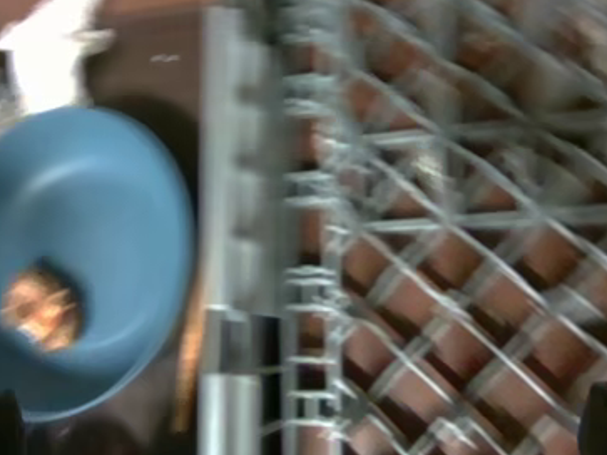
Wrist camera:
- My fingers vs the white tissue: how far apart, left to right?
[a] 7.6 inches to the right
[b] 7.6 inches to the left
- b
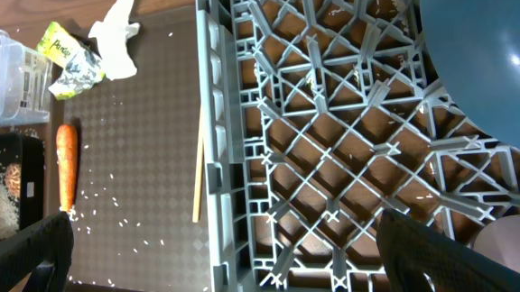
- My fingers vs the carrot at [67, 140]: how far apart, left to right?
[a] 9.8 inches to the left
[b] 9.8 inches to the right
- a
